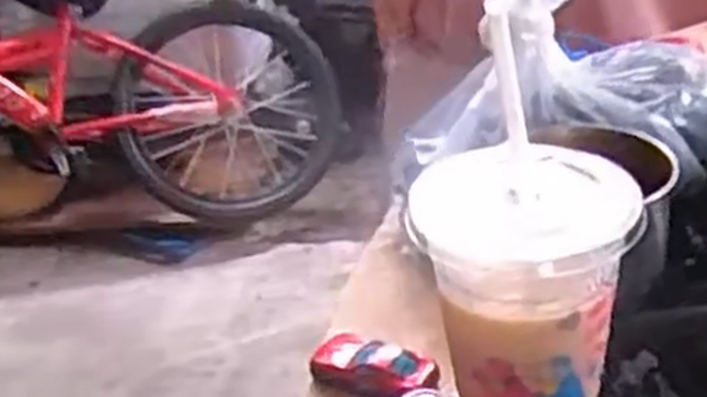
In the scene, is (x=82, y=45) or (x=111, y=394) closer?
(x=111, y=394)

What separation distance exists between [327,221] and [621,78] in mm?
1513

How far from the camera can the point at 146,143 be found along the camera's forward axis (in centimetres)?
198.4

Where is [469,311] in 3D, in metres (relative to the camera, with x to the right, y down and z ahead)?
(0.048, 0.047, 0.419)

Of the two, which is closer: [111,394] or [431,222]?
[431,222]

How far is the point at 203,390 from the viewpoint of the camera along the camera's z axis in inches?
65.56

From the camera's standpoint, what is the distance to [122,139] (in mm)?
1907

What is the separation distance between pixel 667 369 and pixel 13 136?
1680 millimetres

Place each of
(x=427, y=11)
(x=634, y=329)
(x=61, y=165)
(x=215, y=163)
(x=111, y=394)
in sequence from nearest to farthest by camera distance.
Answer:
(x=634, y=329) → (x=427, y=11) → (x=111, y=394) → (x=61, y=165) → (x=215, y=163)

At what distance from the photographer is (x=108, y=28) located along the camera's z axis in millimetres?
1921

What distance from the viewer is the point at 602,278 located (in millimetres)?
408

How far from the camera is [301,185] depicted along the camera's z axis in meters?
2.115

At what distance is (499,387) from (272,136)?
5.539 feet

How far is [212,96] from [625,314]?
1535 millimetres

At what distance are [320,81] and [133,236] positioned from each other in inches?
18.92

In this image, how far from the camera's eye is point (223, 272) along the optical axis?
6.309 feet

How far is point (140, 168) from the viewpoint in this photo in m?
1.938

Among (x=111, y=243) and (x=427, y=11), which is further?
(x=111, y=243)

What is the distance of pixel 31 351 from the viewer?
1743 millimetres

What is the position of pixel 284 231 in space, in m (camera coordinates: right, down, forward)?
(-0.138, 0.066, 2.069)

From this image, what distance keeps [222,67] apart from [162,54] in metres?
0.130

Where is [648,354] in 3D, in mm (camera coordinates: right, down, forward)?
(134, 71, 458)

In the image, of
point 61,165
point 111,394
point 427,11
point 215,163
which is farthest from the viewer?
point 215,163
